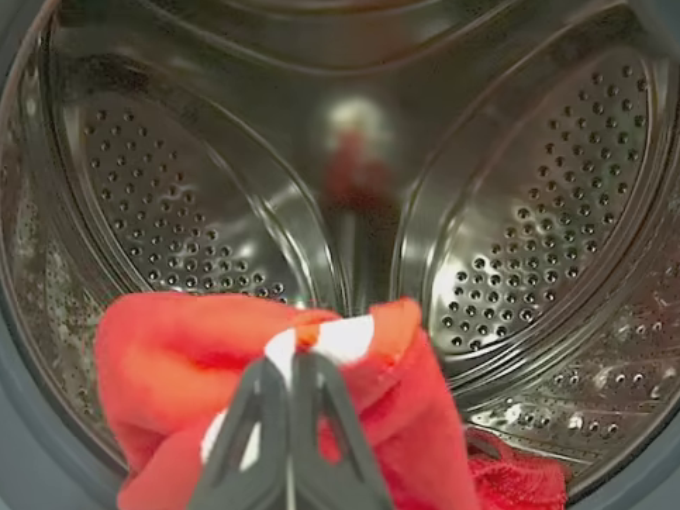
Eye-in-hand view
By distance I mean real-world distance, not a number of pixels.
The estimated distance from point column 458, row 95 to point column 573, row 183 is 12cm.
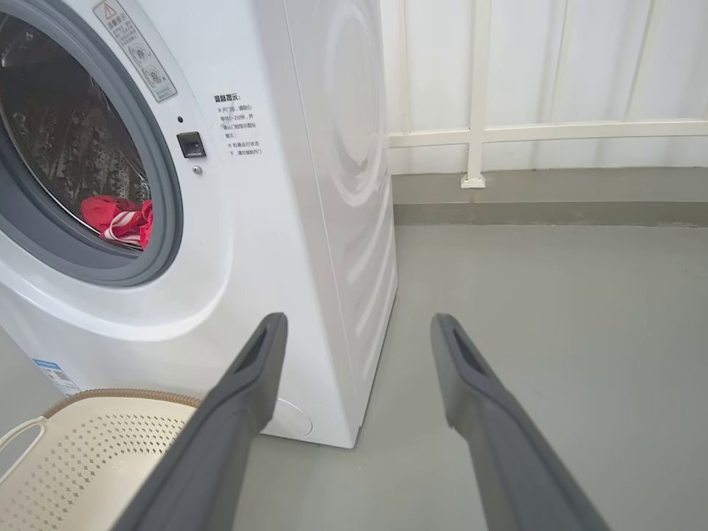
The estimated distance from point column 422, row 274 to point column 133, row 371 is 63cm.
